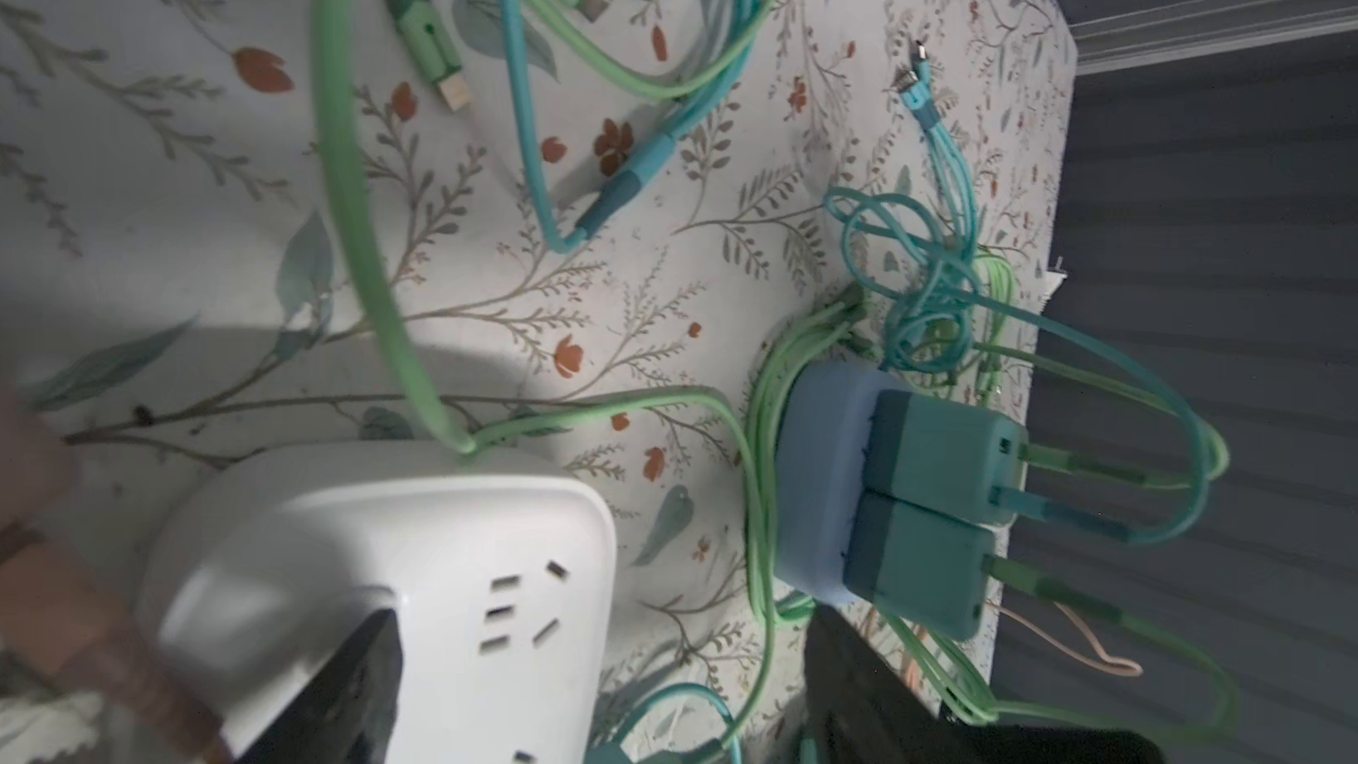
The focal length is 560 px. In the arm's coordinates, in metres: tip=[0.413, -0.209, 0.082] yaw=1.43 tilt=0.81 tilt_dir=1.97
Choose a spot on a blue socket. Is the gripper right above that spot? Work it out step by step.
Blue socket: at (822, 480)
Spot straight below the gripper: (490, 568)
Gap right in the image ≈ 0.158 m
Gap up in the image ≈ -0.021 m (measured in the arm's xy plane; from this camera angle, the point appears above the landing spot)
Image right, in the arm's axes = (cos(yaw), sin(yaw)) = (cos(1.43), sin(1.43)) = (0.140, 0.990)
Image up, in the arm's axes = (-sin(yaw), cos(yaw)) = (-0.990, 0.140)
Move = gap right × image right + gap up × image up = 0.158 × (0.140, 0.990) + (-0.021) × (-0.990, 0.140) = (0.043, 0.153) m
Goal = tip + move = (0.413, -0.209) + (0.043, 0.153) = (0.456, -0.056) m
Distance to move = √(0.043² + 0.153²) = 0.159 m
Lined up (within 0.02 m)? 0.159 ≥ 0.02, so no
